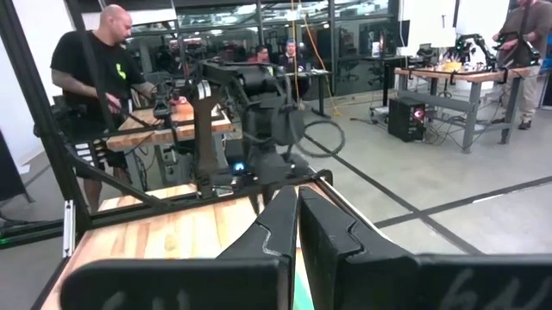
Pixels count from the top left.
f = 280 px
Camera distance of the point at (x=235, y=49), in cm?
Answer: Approximately 468.2 centimetres
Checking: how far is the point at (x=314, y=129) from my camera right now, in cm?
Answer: Approximately 438.6 centimetres
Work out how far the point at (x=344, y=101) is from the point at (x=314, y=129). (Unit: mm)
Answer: Approximately 1486 millimetres
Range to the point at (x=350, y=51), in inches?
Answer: Approximately 194.8 inches
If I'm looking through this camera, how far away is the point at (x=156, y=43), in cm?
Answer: Approximately 425.0 centimetres
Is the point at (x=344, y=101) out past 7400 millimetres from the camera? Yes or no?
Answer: No
